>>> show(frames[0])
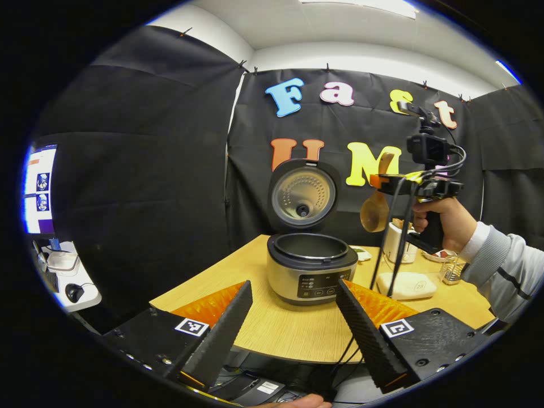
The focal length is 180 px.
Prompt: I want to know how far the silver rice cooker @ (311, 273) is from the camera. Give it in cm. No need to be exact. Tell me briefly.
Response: About 33 cm from the camera.

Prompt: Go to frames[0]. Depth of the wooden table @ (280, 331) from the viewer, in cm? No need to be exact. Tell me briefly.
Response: Estimated at 26 cm.

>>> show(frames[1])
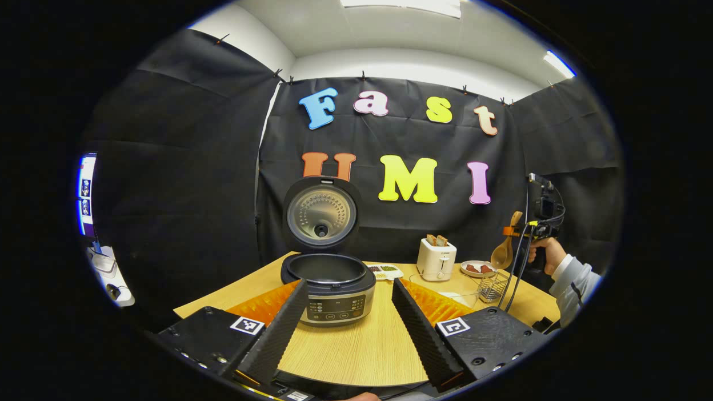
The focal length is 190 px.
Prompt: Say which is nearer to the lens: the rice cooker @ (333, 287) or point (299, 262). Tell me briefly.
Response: The rice cooker @ (333, 287), by the look of it.

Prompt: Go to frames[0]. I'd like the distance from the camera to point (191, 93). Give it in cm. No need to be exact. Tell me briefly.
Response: 73 cm or so.

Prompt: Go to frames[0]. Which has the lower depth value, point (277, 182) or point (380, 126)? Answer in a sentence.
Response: That would be point (277, 182).

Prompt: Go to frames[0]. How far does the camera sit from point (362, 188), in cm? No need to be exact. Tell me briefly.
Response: 88 cm or so.

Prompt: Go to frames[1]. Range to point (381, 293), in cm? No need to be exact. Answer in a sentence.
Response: That's 50 cm.

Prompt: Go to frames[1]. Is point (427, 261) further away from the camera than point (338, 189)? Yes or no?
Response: Yes

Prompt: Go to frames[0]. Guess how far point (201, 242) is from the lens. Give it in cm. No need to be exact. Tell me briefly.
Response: Roughly 96 cm.

